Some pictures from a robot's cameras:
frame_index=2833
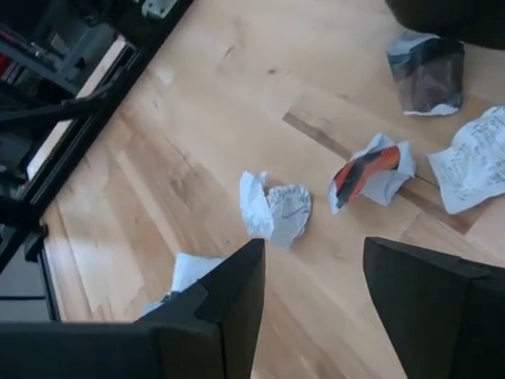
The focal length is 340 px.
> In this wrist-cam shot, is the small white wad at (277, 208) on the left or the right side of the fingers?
Left
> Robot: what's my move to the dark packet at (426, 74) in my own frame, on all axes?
Right: 9.3 cm, then up: 5.0 cm, then forward: 16.3 cm
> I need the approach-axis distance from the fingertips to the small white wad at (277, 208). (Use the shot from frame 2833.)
About 15.0 cm
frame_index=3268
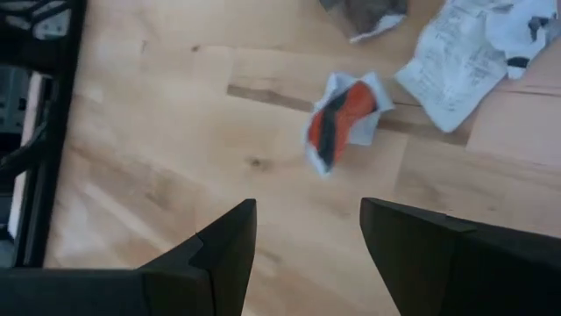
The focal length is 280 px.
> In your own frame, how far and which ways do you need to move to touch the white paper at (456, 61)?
Right: 8.9 cm, then up: 5.3 cm, then forward: 7.5 cm
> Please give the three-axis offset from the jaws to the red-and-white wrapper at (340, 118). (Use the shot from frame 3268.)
Right: 2.4 cm, then up: 2.0 cm, then forward: 7.0 cm
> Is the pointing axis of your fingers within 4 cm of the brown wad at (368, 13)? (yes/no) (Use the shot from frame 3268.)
No
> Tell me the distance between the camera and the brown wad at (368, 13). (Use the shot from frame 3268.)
About 18.3 cm
